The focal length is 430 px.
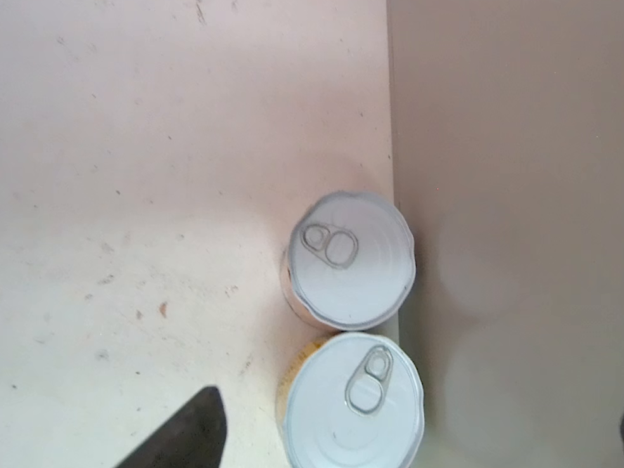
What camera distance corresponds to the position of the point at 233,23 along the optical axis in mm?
335

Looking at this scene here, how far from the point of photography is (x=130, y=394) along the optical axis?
0.285m

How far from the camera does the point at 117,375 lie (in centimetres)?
28.6

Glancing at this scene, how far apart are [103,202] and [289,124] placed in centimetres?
12.3

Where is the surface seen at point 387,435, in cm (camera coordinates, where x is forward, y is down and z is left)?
(23.4, 9.7, -4.2)

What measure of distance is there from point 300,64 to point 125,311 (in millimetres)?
194

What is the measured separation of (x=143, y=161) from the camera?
0.309 m

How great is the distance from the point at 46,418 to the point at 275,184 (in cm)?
16.6

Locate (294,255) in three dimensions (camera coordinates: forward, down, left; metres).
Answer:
(0.249, 0.010, 0.007)

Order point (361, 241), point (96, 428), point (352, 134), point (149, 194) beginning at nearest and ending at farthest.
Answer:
point (361, 241) < point (96, 428) < point (149, 194) < point (352, 134)

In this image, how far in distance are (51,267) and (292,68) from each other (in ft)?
0.626

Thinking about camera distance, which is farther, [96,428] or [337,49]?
[337,49]

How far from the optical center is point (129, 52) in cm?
32.2

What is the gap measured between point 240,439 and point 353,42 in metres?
0.276

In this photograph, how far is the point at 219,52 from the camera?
1.082ft

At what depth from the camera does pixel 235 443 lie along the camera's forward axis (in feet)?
0.937

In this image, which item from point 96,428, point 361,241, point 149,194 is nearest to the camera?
point 361,241

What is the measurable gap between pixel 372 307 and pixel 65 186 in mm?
198

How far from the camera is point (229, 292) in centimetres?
30.0

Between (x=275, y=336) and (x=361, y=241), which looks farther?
(x=275, y=336)

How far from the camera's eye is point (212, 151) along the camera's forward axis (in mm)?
315

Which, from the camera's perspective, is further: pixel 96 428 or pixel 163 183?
pixel 163 183

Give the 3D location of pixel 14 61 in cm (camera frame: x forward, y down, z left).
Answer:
(31.2, -10.4, 17.9)
